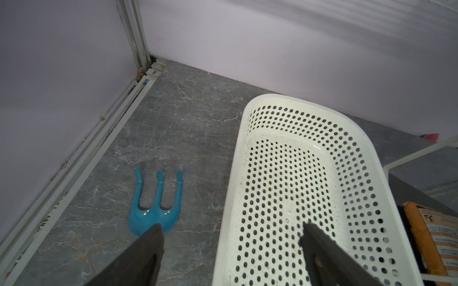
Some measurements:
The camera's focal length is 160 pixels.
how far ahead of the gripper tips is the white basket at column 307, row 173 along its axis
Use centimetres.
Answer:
20.5 cm
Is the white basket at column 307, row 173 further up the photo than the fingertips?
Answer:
yes
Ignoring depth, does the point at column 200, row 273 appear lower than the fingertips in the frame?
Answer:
yes
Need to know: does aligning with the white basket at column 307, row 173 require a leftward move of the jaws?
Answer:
no
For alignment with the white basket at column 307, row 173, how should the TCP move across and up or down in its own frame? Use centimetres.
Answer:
right: 15.8 cm and down: 11.8 cm
